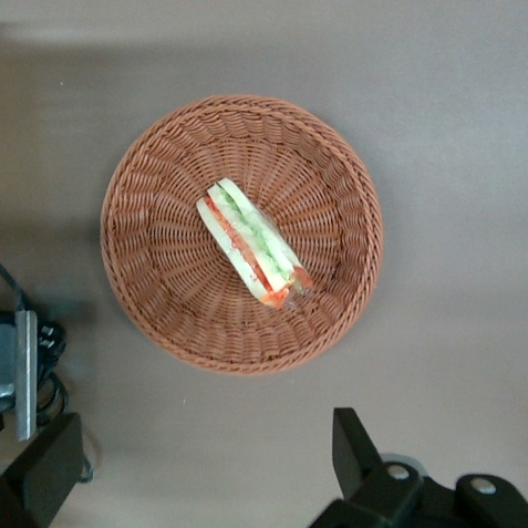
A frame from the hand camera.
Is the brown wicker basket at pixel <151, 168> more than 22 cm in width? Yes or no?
yes
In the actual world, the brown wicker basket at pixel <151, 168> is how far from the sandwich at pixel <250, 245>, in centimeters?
It comes to 14.6 cm.
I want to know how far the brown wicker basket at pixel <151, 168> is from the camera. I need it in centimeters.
The camera is 45.0 cm from the brown wicker basket at pixel <151, 168>.
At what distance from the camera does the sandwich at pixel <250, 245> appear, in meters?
0.394 m.
